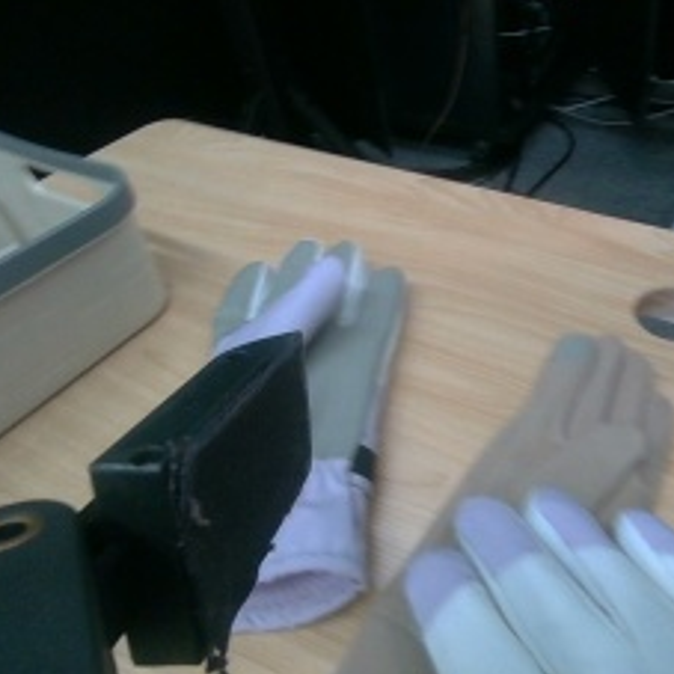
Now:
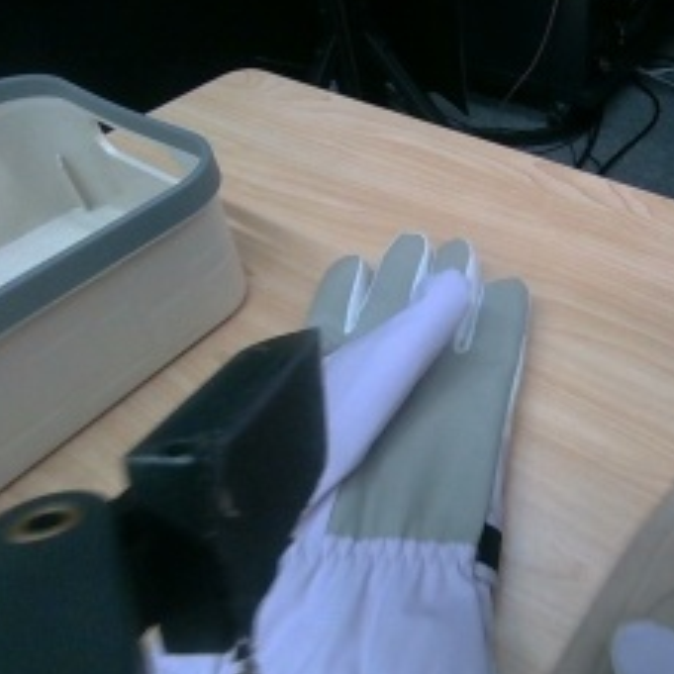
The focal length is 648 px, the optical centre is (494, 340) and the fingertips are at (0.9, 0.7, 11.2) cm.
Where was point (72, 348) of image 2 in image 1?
[10, 344]
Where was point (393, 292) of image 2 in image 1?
[287, 284]
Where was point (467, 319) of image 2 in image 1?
[350, 300]
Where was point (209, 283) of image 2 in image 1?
[130, 290]
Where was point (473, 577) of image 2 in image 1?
[348, 483]
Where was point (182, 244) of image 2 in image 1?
[102, 256]
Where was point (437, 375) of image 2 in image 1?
[323, 343]
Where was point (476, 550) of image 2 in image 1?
[351, 463]
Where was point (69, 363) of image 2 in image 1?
[8, 358]
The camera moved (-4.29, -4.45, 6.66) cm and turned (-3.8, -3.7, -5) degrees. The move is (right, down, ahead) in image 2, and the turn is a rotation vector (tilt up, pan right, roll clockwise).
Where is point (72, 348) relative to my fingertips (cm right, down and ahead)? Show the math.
Match in image 1: (10, 344)
Lens distortion: small
With the camera's turn undone = (10, 344) rotated by (3.8, 3.7, 5) degrees = (74, 263)
Disparity in y = 263 − 348 = -85 px
Pixels from centre = 263 − 340 = -77 px
Depth = (focal length × move down − pixels from centre × move ahead) ÷ disparity = (648 × (-4.45) − (-77) × 6.66) ÷ (-85) = (-2883.6 − (-512.82)) ÷ (-85) = -2370.78 ÷ (-85) = 27.9 cm
Right of the camera ≈ -18.4 cm
Down from the camera ≈ 0.4 cm
From the fingertips = (right, down, depth) − fingertips = (-18.4, 0.4, 27.9) − (0.9, 0.7, 11.2) = (-19.3, -0.3, 16.7) cm
Between the fingers? no
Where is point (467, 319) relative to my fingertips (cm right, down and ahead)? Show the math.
Match in image 1: (350, 300)
Lens distortion: small
With the camera's turn undone = (350, 300) rotated by (3.8, 3.7, 5) degrees = (398, 247)
Disparity in y = 247 − 319 = -72 px
Pixels from centre = 247 − 340 = -93 px
Depth = (focal length × move down − pixels from centre × move ahead) ÷ disparity = (648 × (-4.45) − (-93) × 6.66) ÷ (-72) = (-2883.6 − (-619.38)) ÷ (-72) = -2264.22 ÷ (-72) = 31.4 cm
Right of the camera = (x − centre x) × depth ÷ focal length = (467 − 494) × 31.4 ÷ 648 = -1.3 cm
Down from the camera = (y − centre y) × depth ÷ focal length = (319 − 340) × 31.4 ÷ 648 = -1.0 cm
From the fingertips = (right, down, depth) − fingertips = (-1.3, -1.0, 31.4) − (0.9, 0.7, 11.2) = (-2.2, -1.7, 20.2) cm
Between the fingers? no
